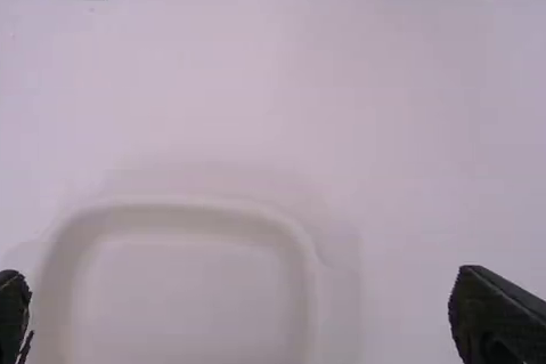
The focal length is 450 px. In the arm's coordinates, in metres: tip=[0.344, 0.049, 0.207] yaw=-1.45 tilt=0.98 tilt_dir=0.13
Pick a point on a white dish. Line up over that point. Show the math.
White dish: at (192, 213)
Spot straight below the gripper: (251, 360)
Offset right in the image ≈ -0.041 m
Offset up in the image ≈ 0.096 m
Image right, in the arm's axes = (cos(yaw), sin(yaw)) = (cos(-1.45), sin(-1.45)) = (0.121, -0.993)
Image up, in the arm's axes = (-sin(yaw), cos(yaw)) = (0.993, 0.121)
Move = offset right × image right + offset up × image up = -0.041 × (0.121, -0.993) + 0.096 × (0.993, 0.121) = (0.090, 0.052) m
Goal = tip + move = (0.344, 0.049) + (0.090, 0.052) = (0.434, 0.101) m
Length of the move = √(0.090² + 0.052²) = 0.104 m
Lined up to begin with (within 0.02 m)? 0.104 ≥ 0.02, so no
